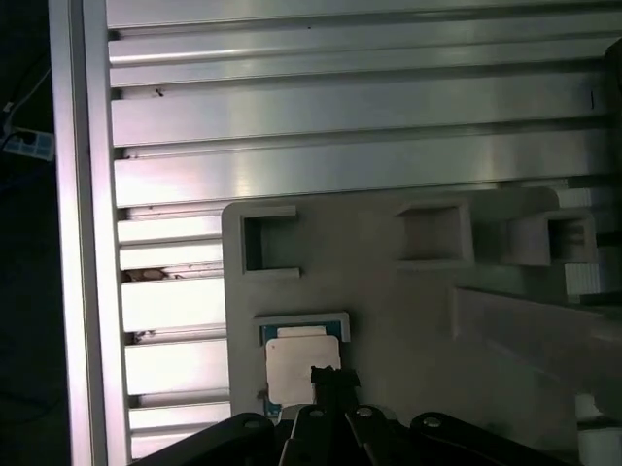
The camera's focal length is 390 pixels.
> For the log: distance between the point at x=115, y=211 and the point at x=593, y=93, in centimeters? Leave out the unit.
32.8
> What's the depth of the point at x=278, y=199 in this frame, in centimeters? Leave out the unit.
24.7
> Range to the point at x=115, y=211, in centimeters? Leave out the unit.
24.7
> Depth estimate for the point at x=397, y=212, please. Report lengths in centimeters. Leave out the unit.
23.2
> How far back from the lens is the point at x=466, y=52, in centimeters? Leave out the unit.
25.6
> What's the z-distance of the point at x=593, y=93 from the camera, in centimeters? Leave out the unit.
25.7
